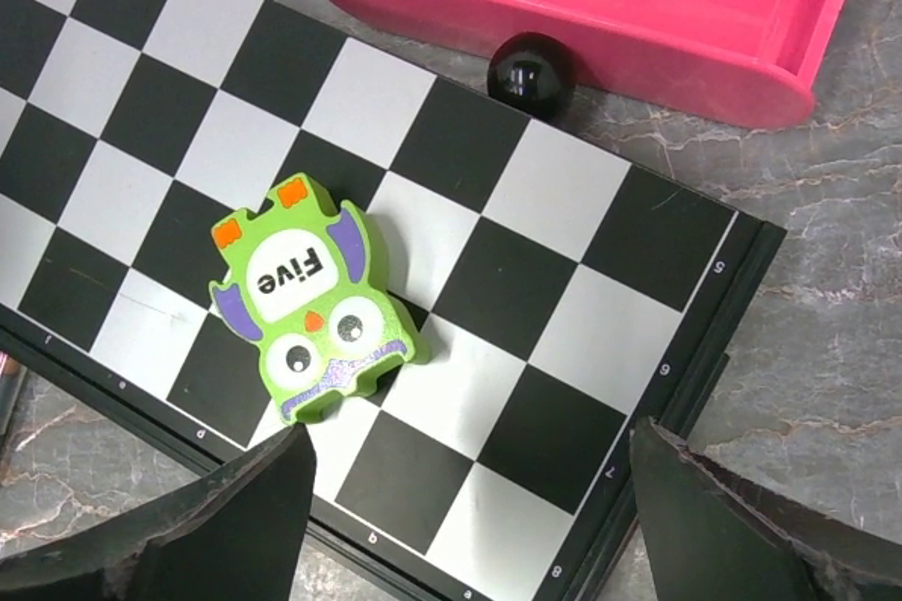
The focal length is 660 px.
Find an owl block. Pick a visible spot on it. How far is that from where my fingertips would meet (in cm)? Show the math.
Where the fingertips would meet: pixel (471, 439), depth ≈ 15.0 cm
Owl block: pixel (304, 303), depth ≈ 20.1 cm
Ahead = object depth − fingertip depth = 20.1 − 15.0 = 5.1 cm
Right of the fingertips ≈ -5.1 cm
Down from the fingertips ≈ -3.6 cm
Total distance = √(ahead² + right² + down²) = √(5.1² + (-5.1)² + (-3.6)²) = 8.1 cm
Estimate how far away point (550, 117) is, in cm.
22.2
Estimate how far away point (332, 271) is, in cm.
20.0
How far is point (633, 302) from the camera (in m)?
0.203
